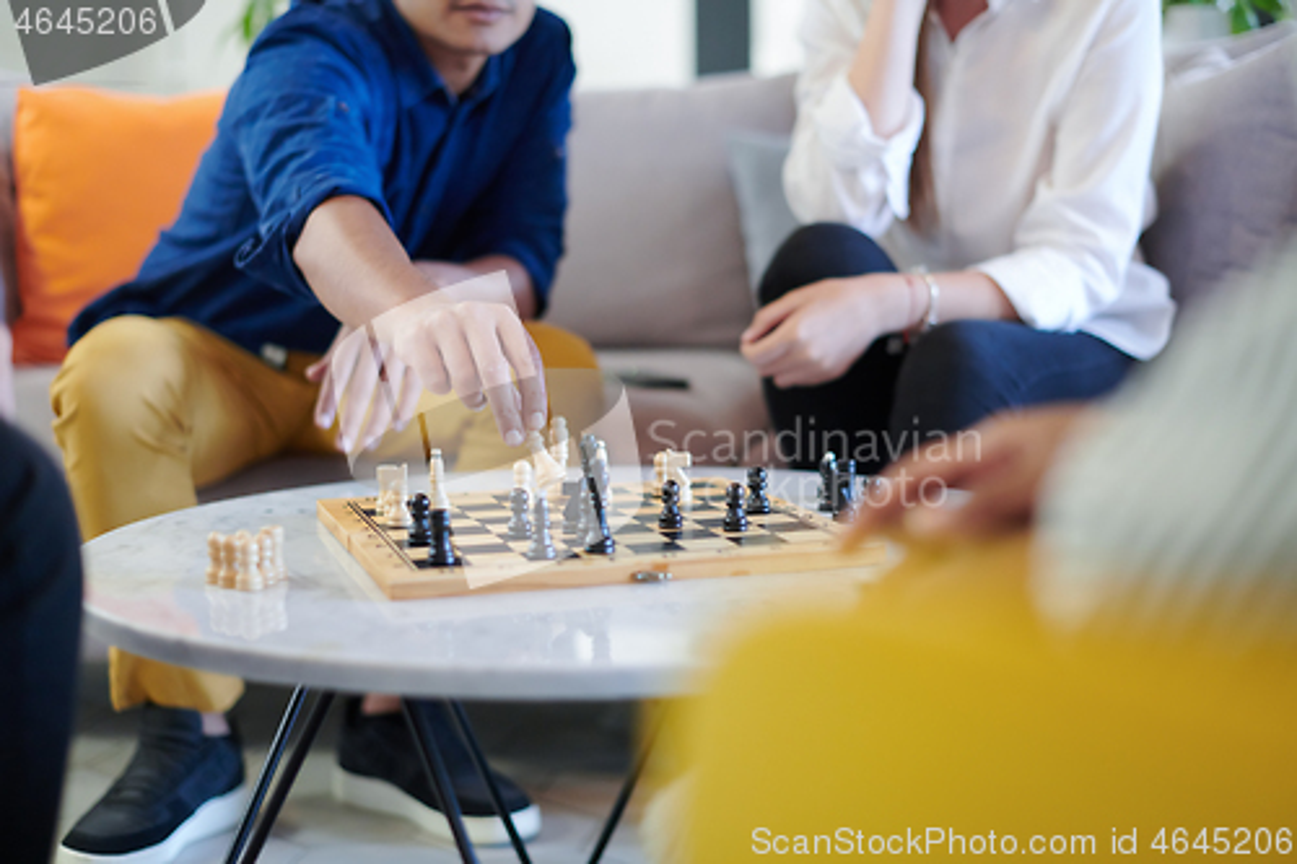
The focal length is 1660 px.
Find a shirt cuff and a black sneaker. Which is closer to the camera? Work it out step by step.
Shirt cuff: pixel (289, 229), depth ≈ 161.4 cm
Black sneaker: pixel (405, 777), depth ≈ 180.7 cm
Compare the depths: 161.4 < 180.7
Closer: shirt cuff
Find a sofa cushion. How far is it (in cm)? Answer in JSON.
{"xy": [662, 214], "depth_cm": 259.4}
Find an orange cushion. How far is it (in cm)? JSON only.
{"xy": [94, 195], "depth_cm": 237.7}
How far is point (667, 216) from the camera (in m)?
2.593
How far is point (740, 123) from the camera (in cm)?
261.9
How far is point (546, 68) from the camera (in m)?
2.187
